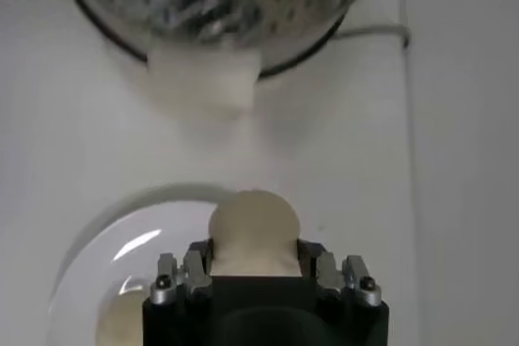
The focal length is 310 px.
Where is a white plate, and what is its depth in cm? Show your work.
Location: (158, 229)
Edges: (95, 236), (145, 289)
Span in pixels = √((145 − 95)² + (289 − 236)²) = 73 px
True span ≈ 9.4 cm
Depth = focal length × true span ÷ span in pixels = 310 × 9.4 ÷ 73 = 39.9 cm
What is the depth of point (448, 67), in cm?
40.1
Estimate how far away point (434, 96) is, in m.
0.42
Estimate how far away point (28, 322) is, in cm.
38.2
